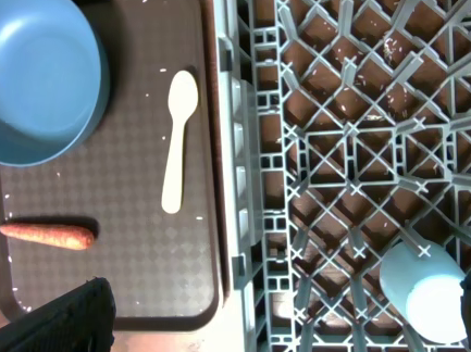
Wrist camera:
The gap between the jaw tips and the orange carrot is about 40 cm.
